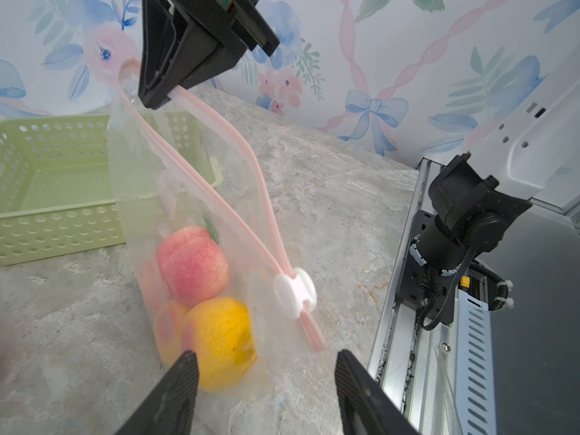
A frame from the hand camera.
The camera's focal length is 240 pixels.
### The metal rail at (x=403, y=331) left of the gripper? (Y/N)
N

### If the hand keeps moving straight where it points, how far until the fingertips are level with the white slider at (x=295, y=294), in cm?
1.8

### Gripper needs to go left or right to reach the white slider at (x=295, y=294)?
right

### In the gripper frame, how far must I translate up or down so I'm aligned with the white slider at (x=295, y=294), in cm?
1.5 up

### Would a 7 centimetres advance of the TCP along its approach vector fall short of the metal rail at (x=403, y=331)? (Y/N)
Y

